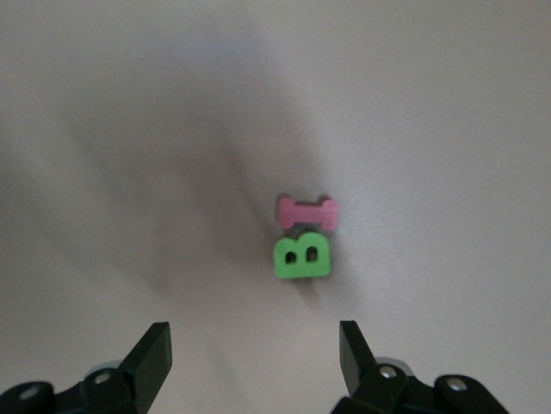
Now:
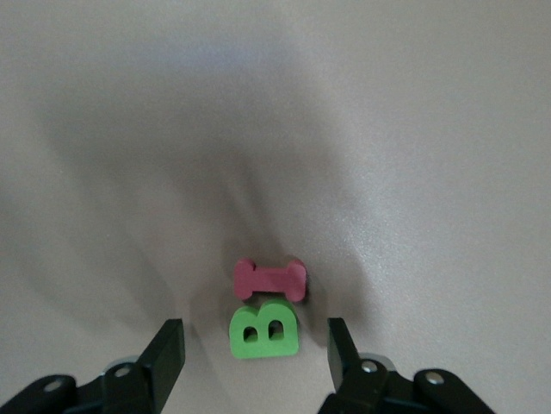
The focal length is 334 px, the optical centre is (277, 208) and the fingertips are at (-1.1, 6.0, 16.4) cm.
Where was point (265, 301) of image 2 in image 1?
[304, 230]
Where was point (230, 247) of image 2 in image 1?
[274, 187]
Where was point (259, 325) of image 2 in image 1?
[298, 250]
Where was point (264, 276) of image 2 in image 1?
[303, 210]
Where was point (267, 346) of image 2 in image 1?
[304, 268]
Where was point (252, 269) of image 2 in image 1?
[293, 205]
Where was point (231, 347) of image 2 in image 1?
[274, 268]
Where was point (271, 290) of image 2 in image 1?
[309, 221]
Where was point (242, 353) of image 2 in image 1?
[283, 273]
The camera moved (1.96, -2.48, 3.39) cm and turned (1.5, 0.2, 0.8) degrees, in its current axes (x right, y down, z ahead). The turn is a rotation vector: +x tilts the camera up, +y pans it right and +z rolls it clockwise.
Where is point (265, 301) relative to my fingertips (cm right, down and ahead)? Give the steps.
Same point in image 1: (304, 230)
Lens distortion: small
Without the rotation = (304, 230) rotated by (-1.5, -0.2, -0.8) degrees = (303, 238)
Parallax in y = 238 - 301 = -63 px
Pixels from centre = 238 - 208 = 30 px
Depth = (focal length * move down - pixels from centre * move ahead) / parallax = (334 * (-2.48) - 30 * 3.39) / (-63) = (-828.32 - 101.7) / (-63) = -930.02 / (-63) = 14.8 cm
Right of the camera = (x - centre x) * depth / focal length = (265 - 277) * 14.8 / 334 = -0.5 cm
Down from the camera = (y - centre y) * depth / focal length = (301 - 208) * 14.8 / 334 = 4.1 cm
Offset = (right, down, depth) - fingertips = (-0.5, 4.1, 14.8) - (-1.1, 6.0, 16.4) = (0.6, -1.9, -1.6) cm
Between the fingers? no
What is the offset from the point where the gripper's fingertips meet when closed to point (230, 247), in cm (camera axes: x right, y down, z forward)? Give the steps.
Same point in image 1: (274, 187)
Lens distortion: small
Without the rotation = (274, 187) rotated by (-1.5, -0.2, -0.8) degrees = (273, 196)
Parallax in y = 196 - 247 = -51 px
Pixels from centre = 196 - 208 = -12 px
Depth = (focal length * move down - pixels from centre * move ahead) / parallax = (334 * (-2.48) - (-12) * 3.39) / (-51) = (-828.32 - (-40.68)) / (-51) = -787.64 / (-51) = 15.4 cm
Right of the camera = (x - centre x) * depth / focal length = (230 - 277) * 15.4 / 334 = -2.2 cm
Down from the camera = (y - centre y) * depth / focal length = (247 - 208) * 15.4 / 334 = 1.8 cm
Offset = (right, down, depth) - fingertips = (-2.2, 1.8, 15.4) - (-1.1, 6.0, 16.4) = (-1.1, -4.2, -1.0) cm
Between the fingers? no
